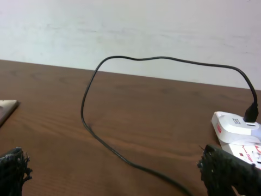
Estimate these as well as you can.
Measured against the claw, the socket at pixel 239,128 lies right.
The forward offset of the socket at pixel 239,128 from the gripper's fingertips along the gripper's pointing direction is 174 mm.
